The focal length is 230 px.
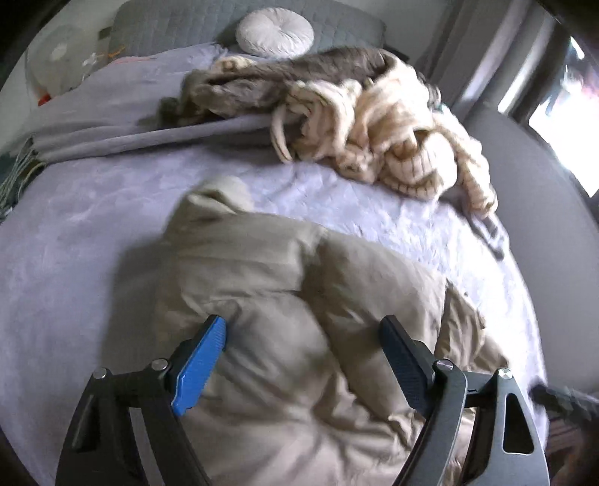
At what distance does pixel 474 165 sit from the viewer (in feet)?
1.232

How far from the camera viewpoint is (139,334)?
0.175 m

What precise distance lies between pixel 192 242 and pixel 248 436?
116 mm

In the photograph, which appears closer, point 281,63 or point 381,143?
point 281,63

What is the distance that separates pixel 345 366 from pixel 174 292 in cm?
10.5

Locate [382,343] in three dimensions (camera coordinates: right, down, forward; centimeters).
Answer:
(4.3, 4.5, 10.7)

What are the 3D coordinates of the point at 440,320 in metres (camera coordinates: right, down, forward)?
(0.089, 0.042, 0.121)

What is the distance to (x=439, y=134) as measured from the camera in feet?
1.196

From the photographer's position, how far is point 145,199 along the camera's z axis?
0.860ft

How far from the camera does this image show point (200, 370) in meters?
0.077

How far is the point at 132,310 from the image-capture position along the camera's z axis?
18.5 cm

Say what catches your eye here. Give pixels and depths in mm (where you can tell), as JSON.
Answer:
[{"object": "grey garment", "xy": [299, 75], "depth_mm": 269}, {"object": "round pillow", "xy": [275, 31]}, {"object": "bright window", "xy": [562, 111]}, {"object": "cream striped knit", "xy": [393, 149], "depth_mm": 359}, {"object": "beige puffer jacket", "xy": [284, 306], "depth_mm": 120}, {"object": "lavender bedspread", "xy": [71, 239]}]

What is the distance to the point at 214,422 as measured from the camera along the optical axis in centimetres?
8.5

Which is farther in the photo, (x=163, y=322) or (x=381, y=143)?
(x=381, y=143)

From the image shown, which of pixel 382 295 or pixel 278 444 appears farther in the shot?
pixel 382 295

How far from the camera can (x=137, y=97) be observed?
381 mm

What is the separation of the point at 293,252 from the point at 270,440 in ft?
0.329

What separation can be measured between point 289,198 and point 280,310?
249 mm
